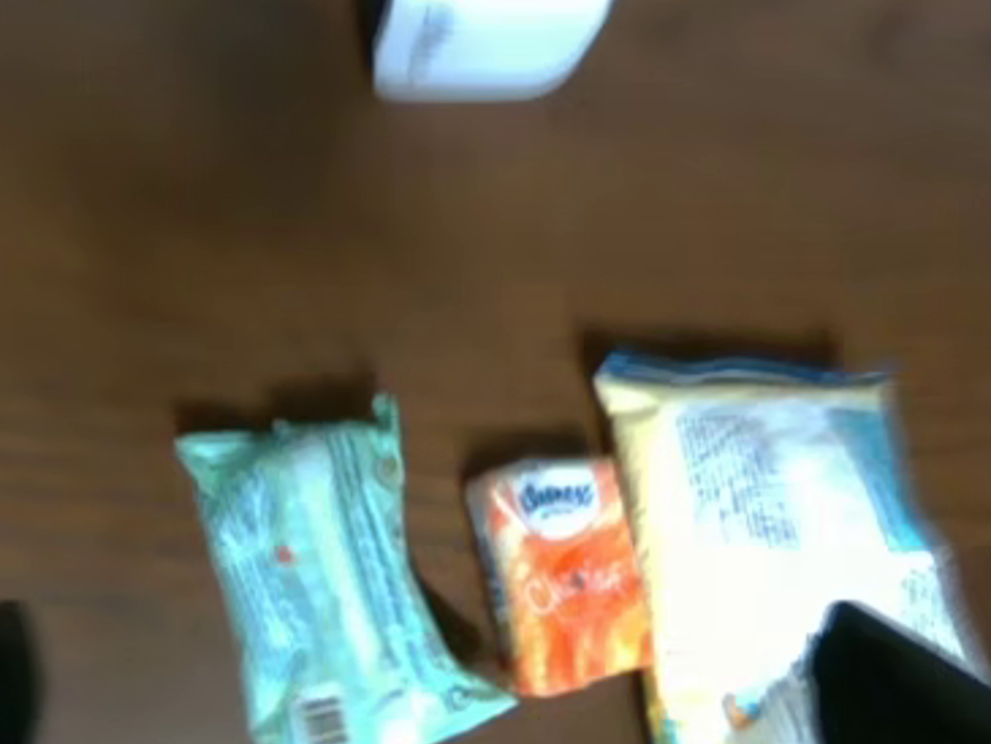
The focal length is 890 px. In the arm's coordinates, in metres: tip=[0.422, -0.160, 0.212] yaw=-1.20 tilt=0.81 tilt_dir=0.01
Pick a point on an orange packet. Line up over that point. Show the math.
Orange packet: pixel (547, 503)
Where the gripper would land: (185, 615)
Error right in the picture ≈ 0.118 m
Error up in the picture ≈ 0.039 m
Picture right, in the arm's axes = (cos(yaw), sin(yaw)) = (cos(-1.20), sin(-1.20)) = (0.362, -0.932)
Picture up, in the arm's axes = (-sin(yaw), cos(yaw)) = (0.932, 0.362)
Move = error right * picture right + error up * picture up = 0.118 * (0.362, -0.932) + 0.039 * (0.932, 0.362) = (0.079, -0.096) m
Goal = tip + move = (0.422, -0.160) + (0.079, -0.096) = (0.501, -0.256) m
Length of the move = sqrt(0.079^2 + (-0.096)^2) = 0.124 m
Lined up to begin with (within 0.02 m)? 0.124 >= 0.02, so no
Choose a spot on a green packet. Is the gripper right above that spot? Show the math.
Green packet: pixel (365, 693)
Where the gripper would land: (185, 615)
Error right in the picture ≈ 0.052 m
Error up in the picture ≈ -0.023 m
Picture right, in the arm's axes = (cos(yaw), sin(yaw)) = (cos(-1.20), sin(-1.20)) = (0.362, -0.932)
Picture up, in the arm's axes = (-sin(yaw), cos(yaw)) = (0.932, 0.362)
Move = error right * picture right + error up * picture up = 0.052 * (0.362, -0.932) + (-0.023) * (0.932, 0.362) = (-0.003, -0.057) m
Goal = tip + move = (0.422, -0.160) + (-0.003, -0.057) = (0.419, -0.217) m
Length of the move = sqrt((-0.003)^2 + (-0.057)^2) = 0.057 m
Lined up (within 0.02 m)? 0.057 >= 0.02, so no
